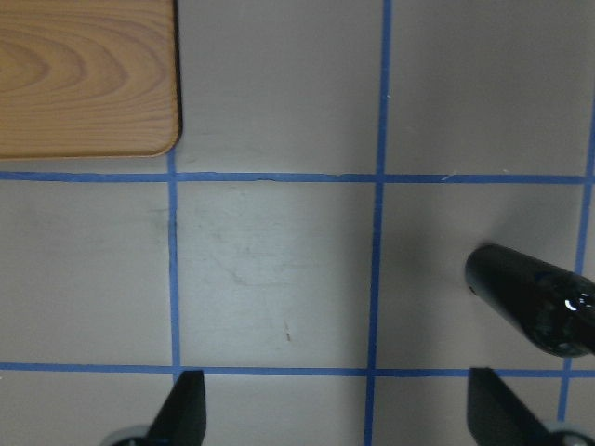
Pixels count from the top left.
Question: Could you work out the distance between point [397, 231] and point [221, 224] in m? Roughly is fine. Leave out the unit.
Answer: 0.21

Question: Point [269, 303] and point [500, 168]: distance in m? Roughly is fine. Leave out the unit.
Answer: 0.31

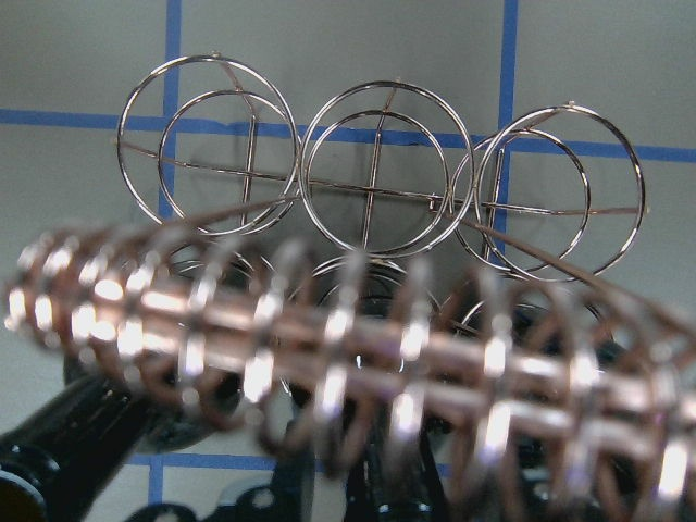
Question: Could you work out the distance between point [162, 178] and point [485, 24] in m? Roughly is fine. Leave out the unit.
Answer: 0.25

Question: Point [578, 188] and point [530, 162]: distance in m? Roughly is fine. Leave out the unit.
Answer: 0.04

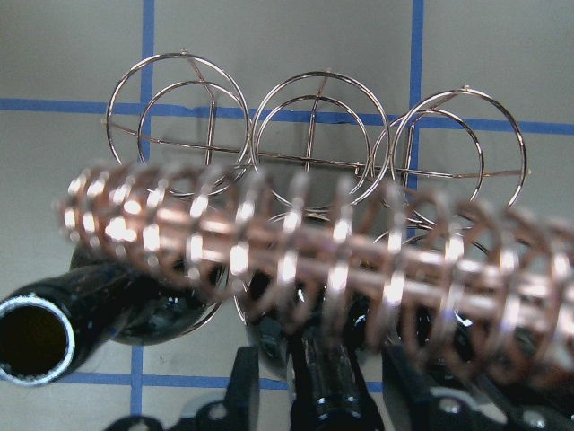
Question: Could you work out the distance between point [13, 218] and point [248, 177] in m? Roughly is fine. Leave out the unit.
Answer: 0.21

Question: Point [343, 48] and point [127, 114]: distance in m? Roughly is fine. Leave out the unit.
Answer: 0.20

